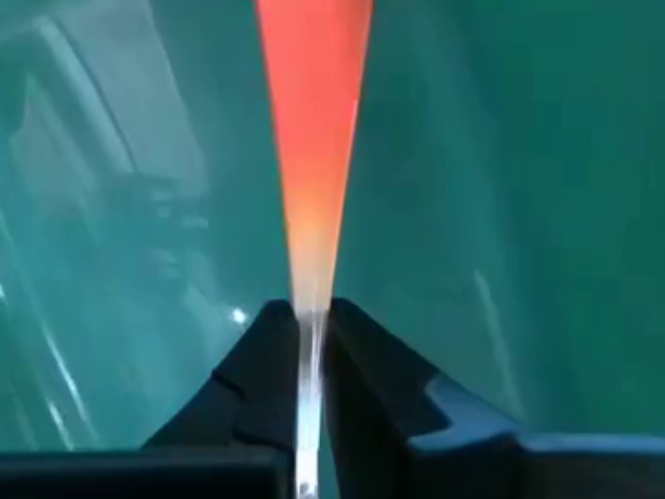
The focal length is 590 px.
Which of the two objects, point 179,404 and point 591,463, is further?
point 179,404

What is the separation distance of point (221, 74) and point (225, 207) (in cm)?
3.0

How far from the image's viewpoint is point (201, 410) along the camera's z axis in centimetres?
6.5

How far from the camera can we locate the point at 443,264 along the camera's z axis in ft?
0.464

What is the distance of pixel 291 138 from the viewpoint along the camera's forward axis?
0.127 metres

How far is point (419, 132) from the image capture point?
0.436ft

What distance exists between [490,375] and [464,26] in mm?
80

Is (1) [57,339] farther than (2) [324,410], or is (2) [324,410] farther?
(1) [57,339]

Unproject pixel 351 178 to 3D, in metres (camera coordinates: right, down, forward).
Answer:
(0.004, -0.016, 0.135)

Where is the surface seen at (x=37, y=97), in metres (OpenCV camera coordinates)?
(-0.066, -0.034, 0.124)

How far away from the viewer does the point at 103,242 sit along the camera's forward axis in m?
0.133

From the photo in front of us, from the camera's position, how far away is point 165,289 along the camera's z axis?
0.450 ft

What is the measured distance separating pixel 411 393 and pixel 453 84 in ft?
0.257

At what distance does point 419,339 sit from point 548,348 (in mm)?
29

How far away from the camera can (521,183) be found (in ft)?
0.434

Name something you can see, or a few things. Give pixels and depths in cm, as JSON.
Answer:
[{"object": "red-orange-handled utensil", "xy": [309, 61], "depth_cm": 12.4}]

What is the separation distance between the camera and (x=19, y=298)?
0.136m

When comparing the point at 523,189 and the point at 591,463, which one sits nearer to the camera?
the point at 591,463
